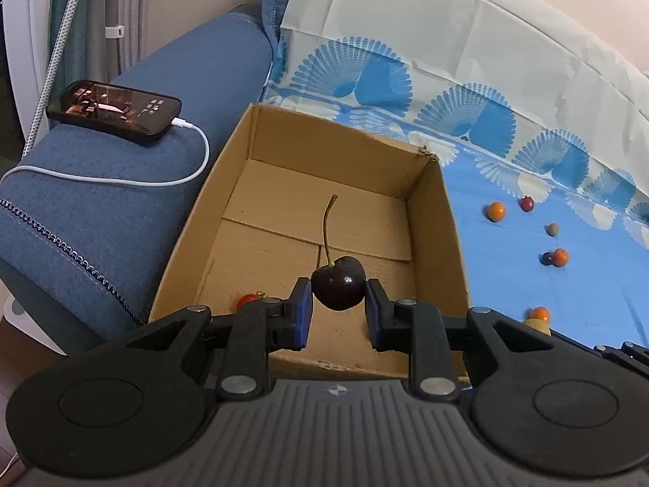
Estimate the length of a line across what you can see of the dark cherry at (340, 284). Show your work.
Physical span ≈ 2.0 cm
Edges: (331, 264), (351, 307)
Apparent span = √((351 - 331)² + (307 - 264)²) = 47 px
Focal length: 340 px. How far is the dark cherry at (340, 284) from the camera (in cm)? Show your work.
Distance from the camera = focal length · physical span / apparent span = 340 · 2.0 / 47 = 14.5 cm
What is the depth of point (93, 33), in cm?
56.0
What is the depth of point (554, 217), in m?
0.700
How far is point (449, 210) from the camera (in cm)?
40.3
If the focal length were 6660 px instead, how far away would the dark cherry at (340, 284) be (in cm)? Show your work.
Distance from the camera = focal length · physical span / apparent span = 6660 · 2.0 / 47 = 283.4 cm
